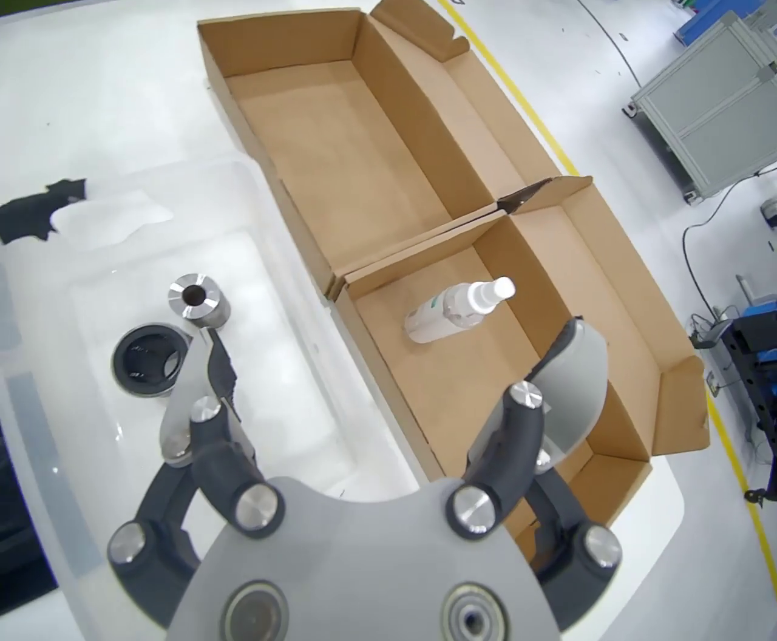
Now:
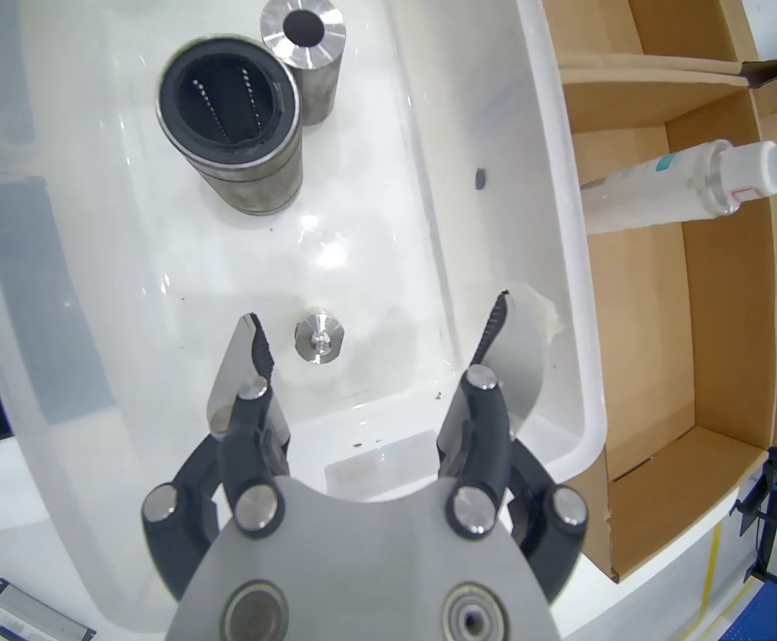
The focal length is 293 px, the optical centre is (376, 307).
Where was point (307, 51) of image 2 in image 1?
[199, 307]
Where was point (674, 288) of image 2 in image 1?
[520, 353]
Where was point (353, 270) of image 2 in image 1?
[261, 415]
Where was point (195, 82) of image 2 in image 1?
[134, 349]
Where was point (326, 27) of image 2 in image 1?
[206, 289]
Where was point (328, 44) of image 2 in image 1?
[210, 297]
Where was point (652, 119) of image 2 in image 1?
[455, 251]
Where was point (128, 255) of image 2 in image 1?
[102, 444]
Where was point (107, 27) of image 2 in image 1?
[75, 298]
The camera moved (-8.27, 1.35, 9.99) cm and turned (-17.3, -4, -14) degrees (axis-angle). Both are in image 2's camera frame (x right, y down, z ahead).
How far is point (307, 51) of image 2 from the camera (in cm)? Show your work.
Match in image 1: (199, 307)
Lens distortion: too large to triangulate
Depth ~ 12.5 cm
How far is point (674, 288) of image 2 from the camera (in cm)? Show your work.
Match in image 1: (520, 353)
Lens distortion: too large to triangulate
Depth ~ 25.2 cm
